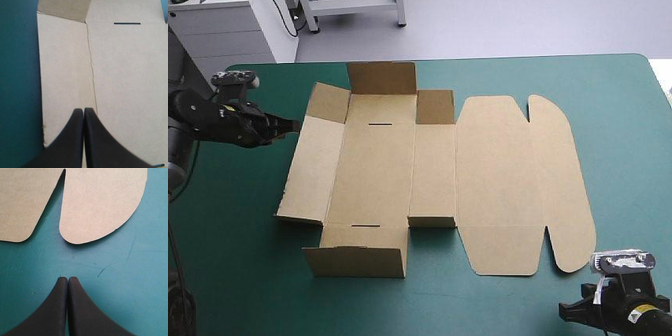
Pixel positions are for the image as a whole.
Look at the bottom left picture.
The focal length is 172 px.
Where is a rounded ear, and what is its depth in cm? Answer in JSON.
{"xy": [101, 206], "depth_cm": 20.4}
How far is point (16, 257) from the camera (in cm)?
20.9
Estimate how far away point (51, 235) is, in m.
0.210
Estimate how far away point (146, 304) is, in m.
0.175
